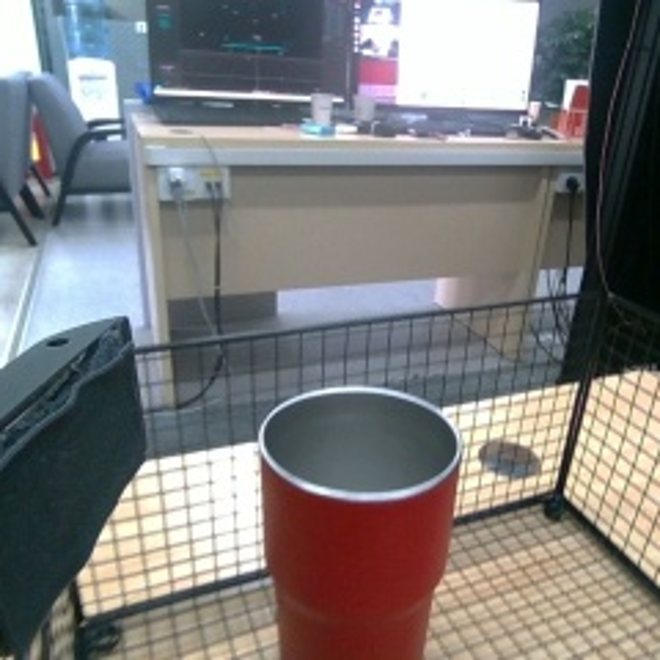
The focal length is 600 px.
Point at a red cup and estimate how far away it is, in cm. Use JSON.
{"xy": [358, 444], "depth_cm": 28.8}
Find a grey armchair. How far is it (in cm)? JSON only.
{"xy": [89, 144], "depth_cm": 307.8}
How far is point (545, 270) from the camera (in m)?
1.985
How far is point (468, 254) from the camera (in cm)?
186.4
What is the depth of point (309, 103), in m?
1.867
